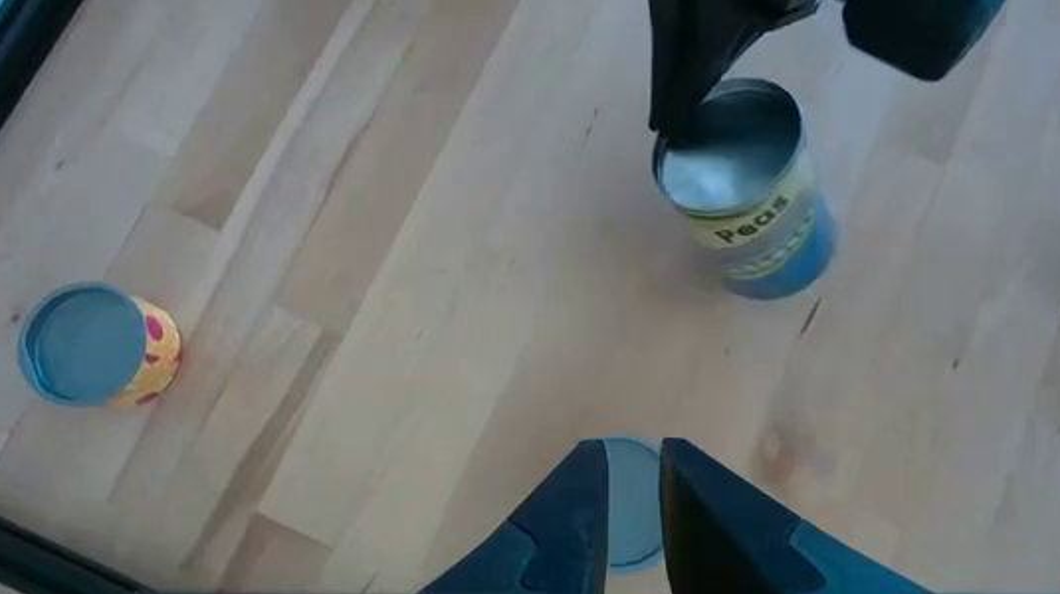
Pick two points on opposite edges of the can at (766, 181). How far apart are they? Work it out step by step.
Physical span ≈ 5.9 cm
Opposite edges: (694, 231), (807, 154)
Apparent span = √((807 - 694)² + (231 - 154)²) = 137 px
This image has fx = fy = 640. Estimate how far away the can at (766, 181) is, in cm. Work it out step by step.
Depth = focal length · physical span / apparent span = 640 · 5.9 / 137 = 27.6 cm
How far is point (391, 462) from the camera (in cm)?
35.5
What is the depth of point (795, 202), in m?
0.295
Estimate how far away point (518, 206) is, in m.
0.378
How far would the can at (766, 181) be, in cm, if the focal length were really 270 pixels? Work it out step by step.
Depth = focal length · physical span / apparent span = 270 · 5.9 / 137 = 11.6 cm
